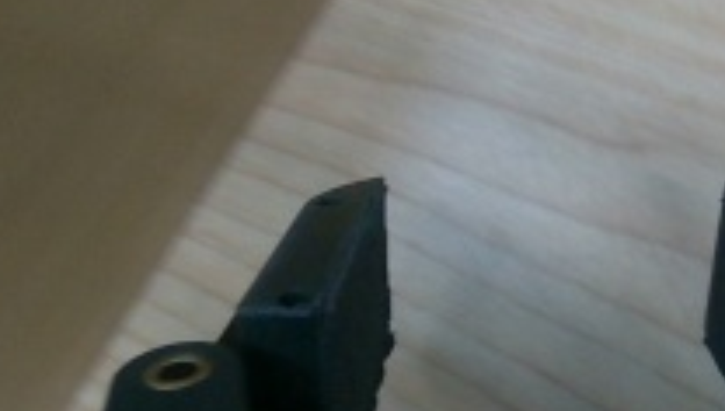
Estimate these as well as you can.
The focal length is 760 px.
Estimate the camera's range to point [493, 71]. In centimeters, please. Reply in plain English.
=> The distance from the camera to point [493, 71] is 14 cm.
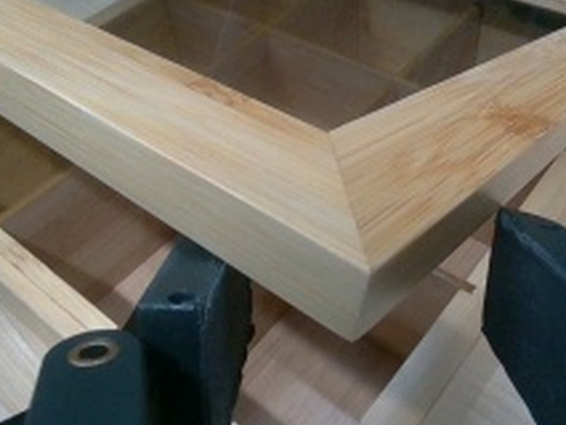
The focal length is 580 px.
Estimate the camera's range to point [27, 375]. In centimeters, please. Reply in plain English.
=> The distance from the camera to point [27, 375] is 24 cm.
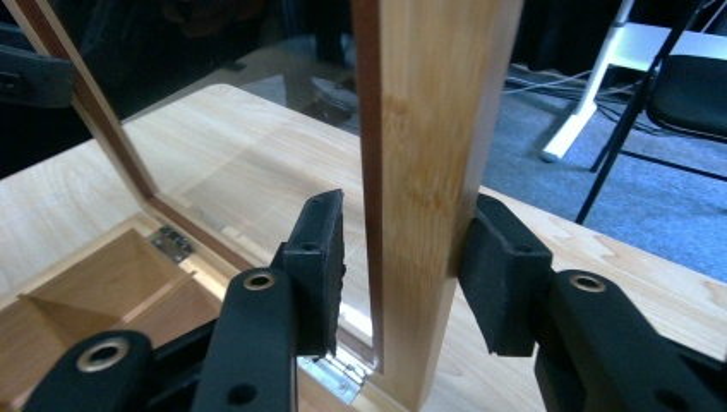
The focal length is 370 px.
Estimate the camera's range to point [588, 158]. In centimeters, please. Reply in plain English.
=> The distance from the camera to point [588, 158] is 138 cm.
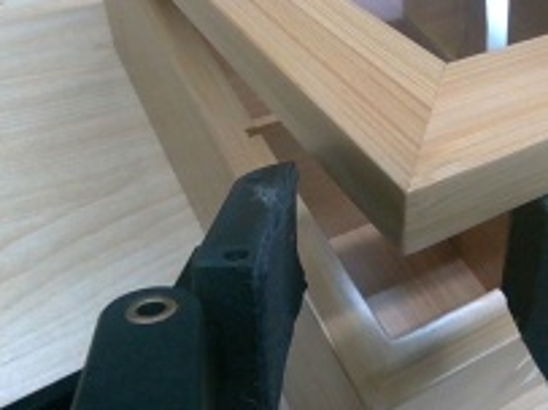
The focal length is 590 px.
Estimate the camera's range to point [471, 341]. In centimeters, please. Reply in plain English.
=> The distance from the camera to point [471, 341] is 12 cm.
